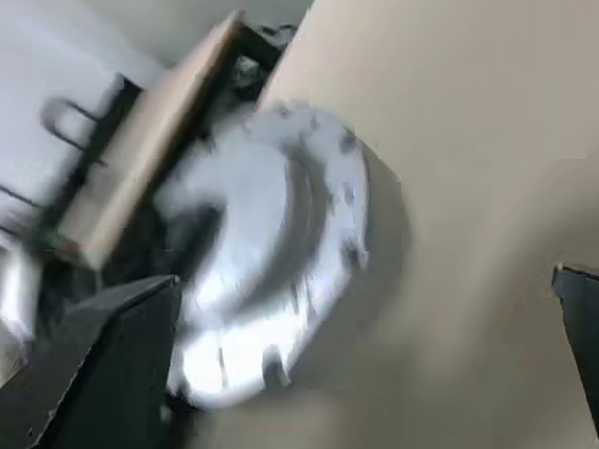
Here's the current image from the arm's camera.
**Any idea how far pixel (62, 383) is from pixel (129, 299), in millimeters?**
21 mm

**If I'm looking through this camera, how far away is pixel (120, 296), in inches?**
3.4 in

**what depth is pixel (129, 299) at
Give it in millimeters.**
84 mm

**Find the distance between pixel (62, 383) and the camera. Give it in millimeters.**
65 mm

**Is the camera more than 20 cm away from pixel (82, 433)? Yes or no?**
No

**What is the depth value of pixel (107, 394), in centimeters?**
7.1 cm

